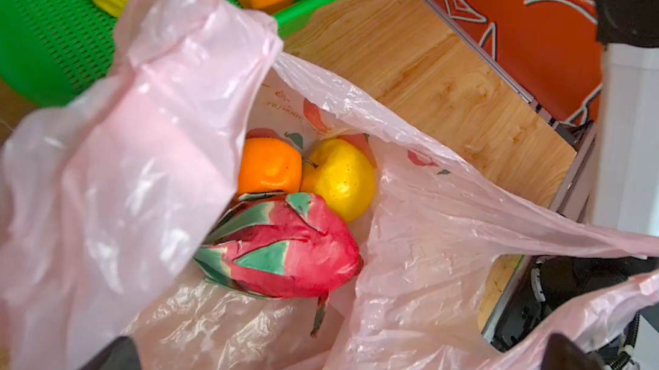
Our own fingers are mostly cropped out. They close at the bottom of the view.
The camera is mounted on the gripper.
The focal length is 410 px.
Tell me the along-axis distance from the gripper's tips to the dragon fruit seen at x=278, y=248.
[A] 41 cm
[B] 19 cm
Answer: B
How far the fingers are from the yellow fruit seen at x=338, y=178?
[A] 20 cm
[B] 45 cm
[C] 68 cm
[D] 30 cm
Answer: D
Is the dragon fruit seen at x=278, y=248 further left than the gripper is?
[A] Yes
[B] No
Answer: A
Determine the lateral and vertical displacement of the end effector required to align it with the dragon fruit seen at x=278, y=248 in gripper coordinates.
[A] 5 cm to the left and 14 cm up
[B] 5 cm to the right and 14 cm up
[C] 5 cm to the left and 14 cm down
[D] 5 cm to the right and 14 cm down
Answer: C
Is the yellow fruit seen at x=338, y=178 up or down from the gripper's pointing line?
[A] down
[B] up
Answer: A
